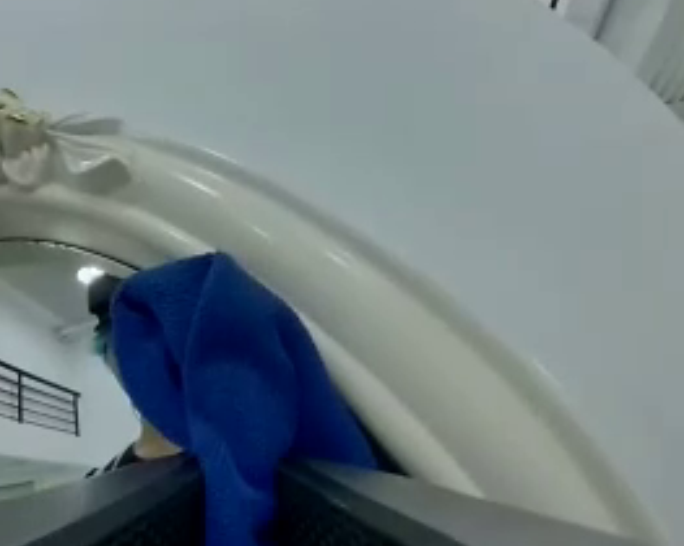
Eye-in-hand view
**Find the depth of pixel (440,474).**
I'd estimate 10 centimeters.

**At which pixel can you see the cloth, and how far away, in centimeters?**
(222,495), 10 centimeters

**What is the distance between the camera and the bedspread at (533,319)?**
I don't see the bedspread anywhere in the frame.

**Let me know the depth of pixel (544,471).**
Roughly 9 centimeters.

